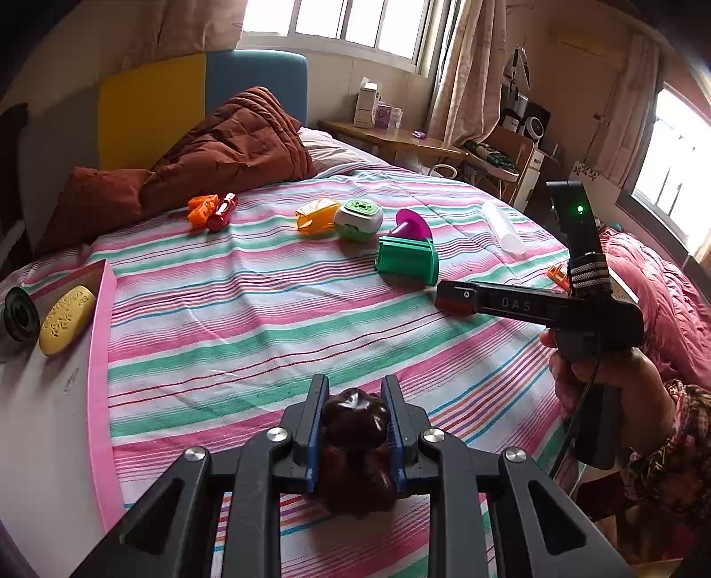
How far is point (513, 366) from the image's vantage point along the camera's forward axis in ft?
0.68

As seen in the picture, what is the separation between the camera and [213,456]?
0.07m

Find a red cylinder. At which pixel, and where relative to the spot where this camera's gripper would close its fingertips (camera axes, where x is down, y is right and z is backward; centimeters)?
(222, 212), offset (-15.3, -15.6, -15.6)

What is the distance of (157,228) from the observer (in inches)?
11.04

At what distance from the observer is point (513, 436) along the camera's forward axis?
157 millimetres

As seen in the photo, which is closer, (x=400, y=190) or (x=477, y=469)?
(x=477, y=469)

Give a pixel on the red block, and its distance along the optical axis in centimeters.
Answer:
(453,306), 23.5 centimeters

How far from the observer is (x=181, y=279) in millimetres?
225

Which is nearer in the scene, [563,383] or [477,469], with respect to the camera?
[477,469]

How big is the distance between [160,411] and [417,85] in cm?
184.0

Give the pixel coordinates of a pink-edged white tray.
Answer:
(100, 338)

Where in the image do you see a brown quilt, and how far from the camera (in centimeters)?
(231, 142), 38.1 centimeters

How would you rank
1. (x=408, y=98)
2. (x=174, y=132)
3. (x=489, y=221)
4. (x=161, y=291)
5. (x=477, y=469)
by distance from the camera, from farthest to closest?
(x=408, y=98)
(x=174, y=132)
(x=489, y=221)
(x=161, y=291)
(x=477, y=469)

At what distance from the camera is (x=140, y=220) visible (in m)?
0.28

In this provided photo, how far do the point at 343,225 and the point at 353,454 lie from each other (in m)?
0.26

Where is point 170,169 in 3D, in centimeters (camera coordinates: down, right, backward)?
(-20.4, -26.2, -28.9)

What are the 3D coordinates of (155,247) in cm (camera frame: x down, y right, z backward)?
(-7.4, -23.0, -25.2)

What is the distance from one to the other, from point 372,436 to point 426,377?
0.12 metres

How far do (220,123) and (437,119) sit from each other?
1380mm

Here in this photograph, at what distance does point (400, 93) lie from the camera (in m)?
1.19

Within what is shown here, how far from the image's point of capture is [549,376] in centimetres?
20.3
